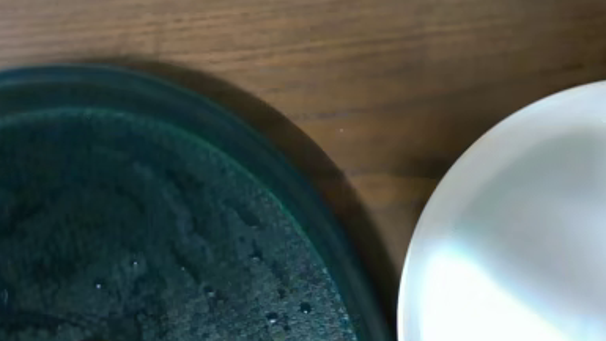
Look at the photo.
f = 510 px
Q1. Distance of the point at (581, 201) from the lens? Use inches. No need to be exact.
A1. ~8 inches.

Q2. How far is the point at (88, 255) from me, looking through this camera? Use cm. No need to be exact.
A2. ~25 centimeters.

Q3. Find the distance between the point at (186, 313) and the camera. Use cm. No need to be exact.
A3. ~23 centimeters.

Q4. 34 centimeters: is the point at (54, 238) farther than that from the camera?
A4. No.

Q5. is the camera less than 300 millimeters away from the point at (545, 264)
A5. Yes.

